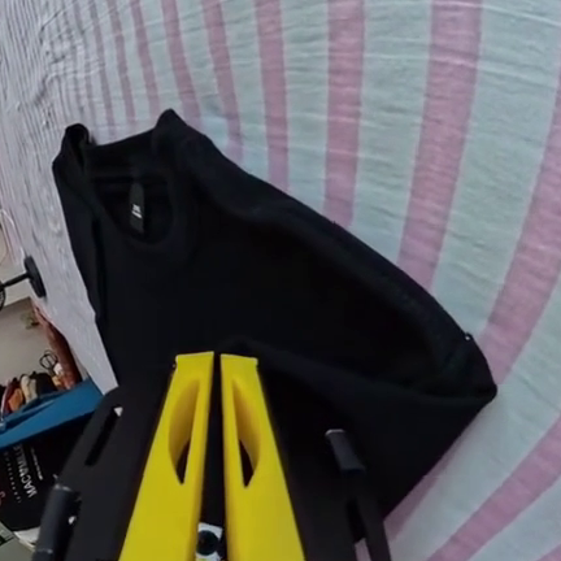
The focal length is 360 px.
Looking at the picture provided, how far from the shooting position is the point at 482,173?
0.118 metres

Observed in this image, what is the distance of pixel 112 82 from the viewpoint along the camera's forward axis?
11.31 inches

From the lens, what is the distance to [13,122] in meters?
0.778

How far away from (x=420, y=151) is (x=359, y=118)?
0.098ft

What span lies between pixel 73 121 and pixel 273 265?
1.202ft

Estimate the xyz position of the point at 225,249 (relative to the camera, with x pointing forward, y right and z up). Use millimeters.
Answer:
(241, -36, 21)

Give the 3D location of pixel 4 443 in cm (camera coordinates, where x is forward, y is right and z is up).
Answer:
(109.9, -113.1, -63.0)

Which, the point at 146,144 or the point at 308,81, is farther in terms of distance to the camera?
the point at 146,144

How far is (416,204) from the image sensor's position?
0.465 feet

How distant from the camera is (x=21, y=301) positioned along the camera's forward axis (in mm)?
2043

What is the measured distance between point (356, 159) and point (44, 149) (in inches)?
28.80

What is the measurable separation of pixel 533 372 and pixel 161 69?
277mm

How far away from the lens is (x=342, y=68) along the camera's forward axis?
0.467 ft

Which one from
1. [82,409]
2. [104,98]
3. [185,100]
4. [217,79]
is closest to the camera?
[217,79]

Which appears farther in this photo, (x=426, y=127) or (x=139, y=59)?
(x=139, y=59)

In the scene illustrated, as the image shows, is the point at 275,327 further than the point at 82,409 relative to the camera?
No

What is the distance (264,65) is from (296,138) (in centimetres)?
4.1

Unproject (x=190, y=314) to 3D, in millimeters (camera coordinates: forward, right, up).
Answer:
(318, -80, -29)

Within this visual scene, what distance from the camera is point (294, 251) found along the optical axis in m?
0.191

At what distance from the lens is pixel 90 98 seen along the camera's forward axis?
332 millimetres

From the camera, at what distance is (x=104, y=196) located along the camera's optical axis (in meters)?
0.364

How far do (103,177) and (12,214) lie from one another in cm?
156.8

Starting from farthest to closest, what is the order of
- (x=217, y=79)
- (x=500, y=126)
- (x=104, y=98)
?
(x=104, y=98) → (x=217, y=79) → (x=500, y=126)
